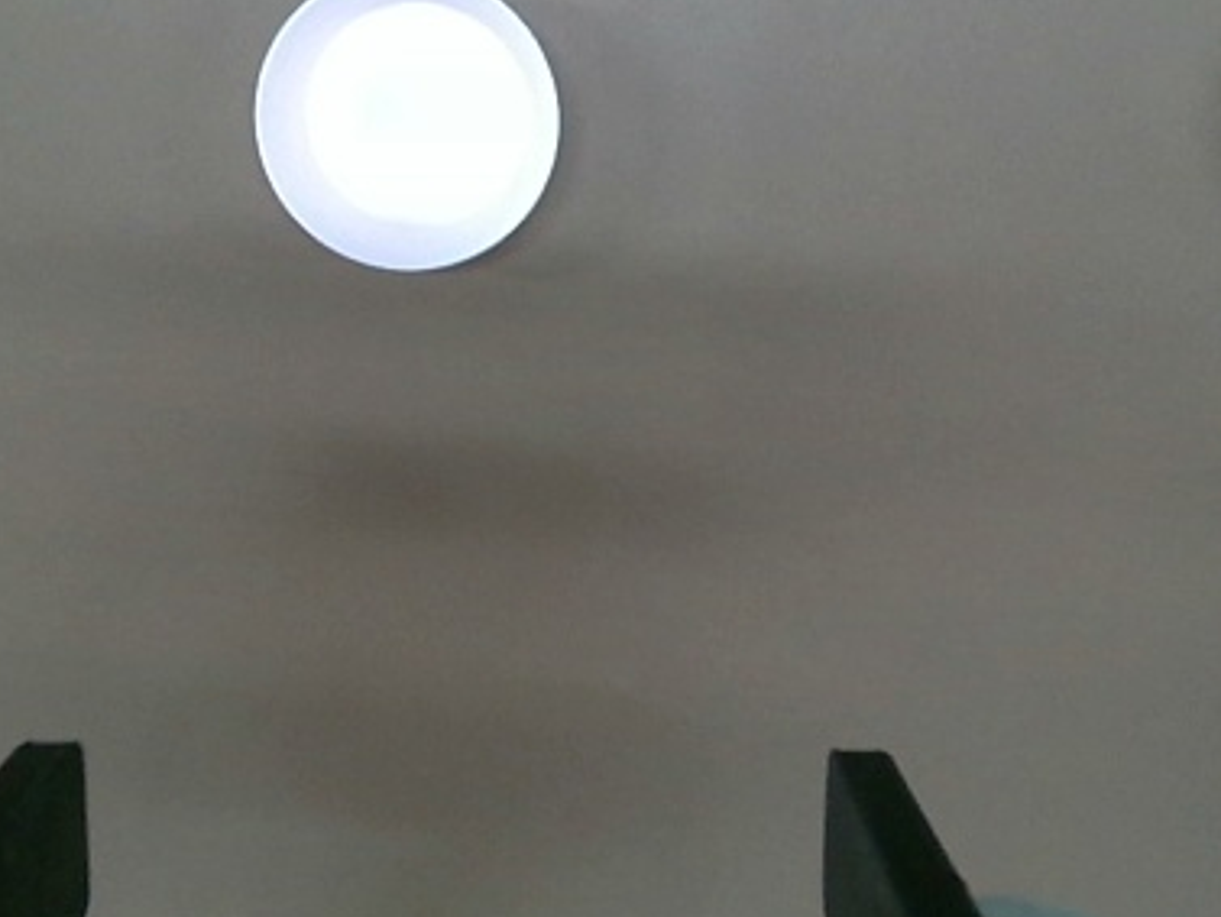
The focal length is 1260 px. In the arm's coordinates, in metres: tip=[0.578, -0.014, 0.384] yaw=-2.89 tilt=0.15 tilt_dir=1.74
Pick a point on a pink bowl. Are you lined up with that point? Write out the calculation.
Pink bowl: at (409, 118)
Spot straight below the gripper: (528, 228)
Error right in the image: about -0.050 m
Error up in the image: about 0.048 m
Image right, in the arm's axes = (cos(yaw), sin(yaw)) = (cos(-2.89), sin(-2.89)) = (-0.969, -0.249)
Image up, in the arm's axes = (-sin(yaw), cos(yaw)) = (0.249, -0.969)
Move = error right * image right + error up * image up = -0.050 * (-0.969, -0.249) + 0.048 * (0.249, -0.969) = (0.060, -0.034) m
New position = tip + move = (0.578, -0.014) + (0.060, -0.034) = (0.638, -0.048) m
Length of the move = sqrt(0.060^2 + (-0.034)^2) = 0.069 m
Lined up (within 0.02 m)? 0.069 >= 0.02, so no
